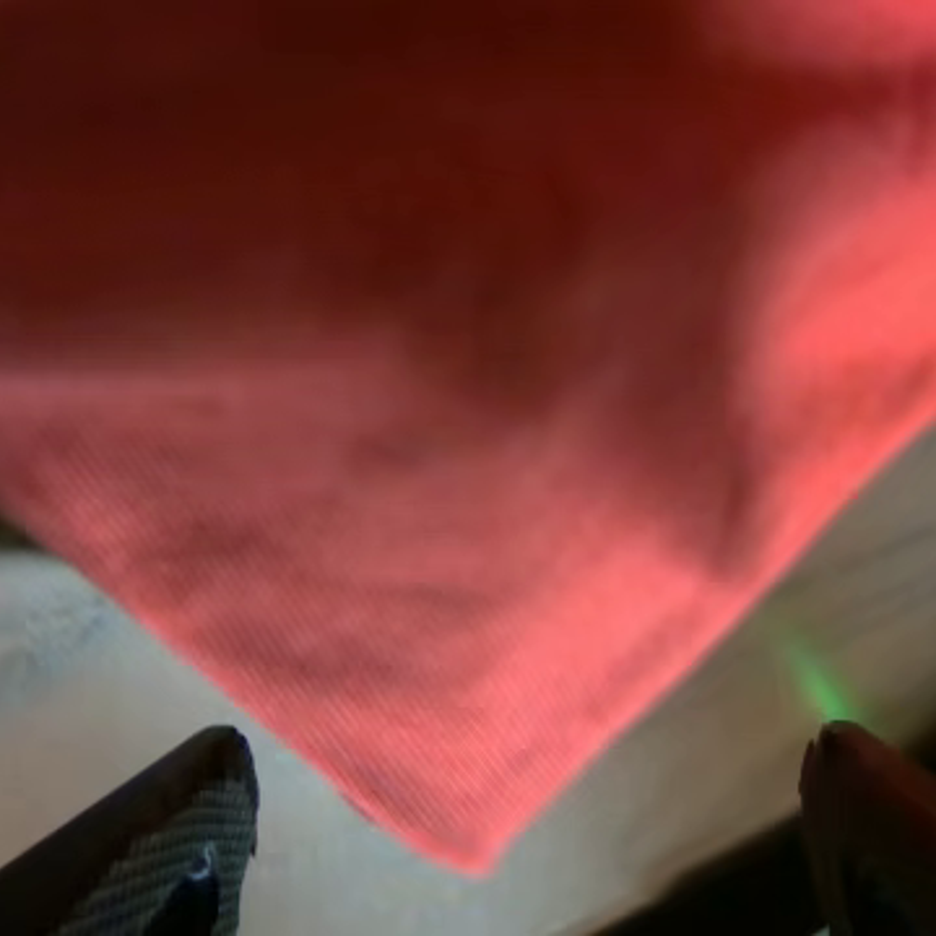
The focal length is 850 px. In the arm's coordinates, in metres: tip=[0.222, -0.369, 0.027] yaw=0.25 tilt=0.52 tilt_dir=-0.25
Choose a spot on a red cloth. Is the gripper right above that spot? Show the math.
Red cloth: pixel (474, 391)
Spot straight below the gripper: (410, 556)
Error right in the image ≈ 0.011 m
Error up in the image ≈ 0.025 m
Image right, in the arm's axes = (cos(yaw), sin(yaw)) = (cos(0.25), sin(0.25)) = (0.969, 0.247)
Image up, in the arm's axes = (-sin(yaw), cos(yaw)) = (-0.247, 0.969)
Move = error right × image right + error up × image up = 0.011 × (0.969, 0.247) + 0.025 × (-0.247, 0.969) = (0.004, 0.027) m
Goal = tip + move = (0.222, -0.369) + (0.004, 0.027) = (0.226, -0.342) m
Distance to move = √(0.004² + 0.027²) = 0.027 m
Lined up (within 0.02 m)? 0.027 ≥ 0.02, so no
